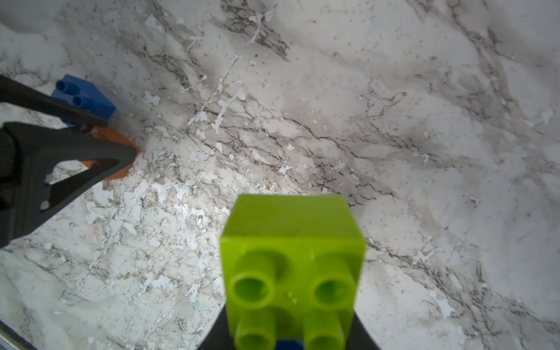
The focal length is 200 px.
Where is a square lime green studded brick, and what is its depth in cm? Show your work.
Position in the image: (292, 244)
Opposite edges: (223, 272), (359, 272)
Size in pixels = 359 - 223 = 136 px
Physical size: about 4.0 cm
Distance = focal length * physical size / size in pixels = 200 * 4.0 / 136 = 5.9 cm
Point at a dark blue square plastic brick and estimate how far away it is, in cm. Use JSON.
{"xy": [82, 97], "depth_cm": 15.5}
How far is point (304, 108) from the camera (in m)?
0.176
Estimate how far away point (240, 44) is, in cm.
17.1
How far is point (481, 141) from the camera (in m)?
0.177
